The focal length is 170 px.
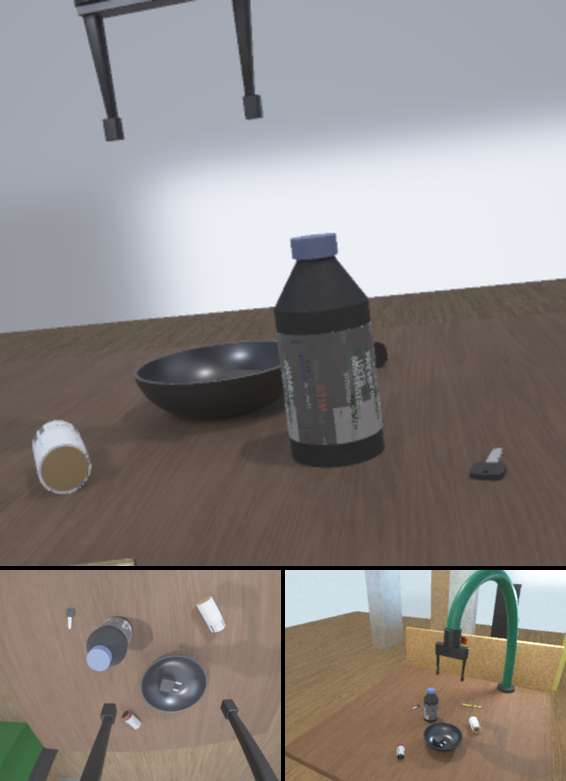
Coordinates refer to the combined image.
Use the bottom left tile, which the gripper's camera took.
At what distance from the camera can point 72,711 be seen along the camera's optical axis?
0.44 m

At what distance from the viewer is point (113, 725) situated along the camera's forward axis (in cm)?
46.0

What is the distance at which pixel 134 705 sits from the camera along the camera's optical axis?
1.370ft

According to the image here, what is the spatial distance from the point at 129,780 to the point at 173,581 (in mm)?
2212

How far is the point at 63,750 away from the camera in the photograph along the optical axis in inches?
62.88

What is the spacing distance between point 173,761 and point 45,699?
1555mm

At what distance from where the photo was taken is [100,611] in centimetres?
30.7

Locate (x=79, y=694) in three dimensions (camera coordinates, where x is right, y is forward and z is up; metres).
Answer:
(-0.157, 0.410, -0.049)

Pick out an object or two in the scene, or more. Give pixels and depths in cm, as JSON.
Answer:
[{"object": "bowl", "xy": [182, 674], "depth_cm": 36.4}, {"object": "bottle", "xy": [109, 643], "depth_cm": 21.4}, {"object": "key", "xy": [70, 615], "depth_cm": 30.8}, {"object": "plug", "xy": [167, 684], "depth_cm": 35.0}, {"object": "battery", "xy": [211, 614], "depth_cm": 26.8}]

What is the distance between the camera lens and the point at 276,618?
281mm

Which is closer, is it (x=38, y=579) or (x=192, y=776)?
(x=38, y=579)

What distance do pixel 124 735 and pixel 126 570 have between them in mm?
429

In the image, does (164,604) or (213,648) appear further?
(213,648)

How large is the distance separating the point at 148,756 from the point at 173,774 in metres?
0.55

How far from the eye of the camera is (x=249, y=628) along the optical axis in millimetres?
302

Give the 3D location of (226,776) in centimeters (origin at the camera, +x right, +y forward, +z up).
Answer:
(118.8, 180.9, -139.2)

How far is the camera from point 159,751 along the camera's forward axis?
1484 millimetres
